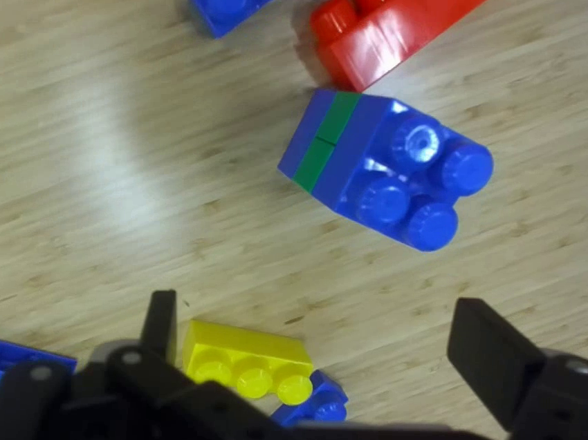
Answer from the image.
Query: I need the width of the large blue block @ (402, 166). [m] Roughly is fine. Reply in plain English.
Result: Close to 0.07 metres.
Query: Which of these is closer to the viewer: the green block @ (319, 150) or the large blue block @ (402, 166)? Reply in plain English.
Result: The closer one is the large blue block.
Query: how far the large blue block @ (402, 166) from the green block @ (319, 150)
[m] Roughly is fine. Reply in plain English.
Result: approx 0.07 metres
